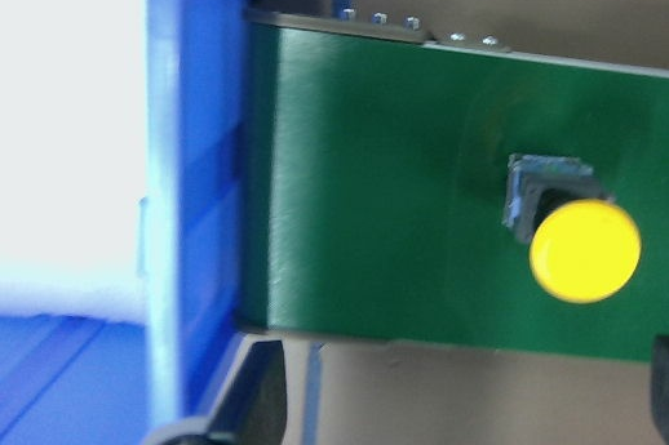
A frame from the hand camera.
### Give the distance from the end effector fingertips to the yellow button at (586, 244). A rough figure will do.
Close to 3 in.

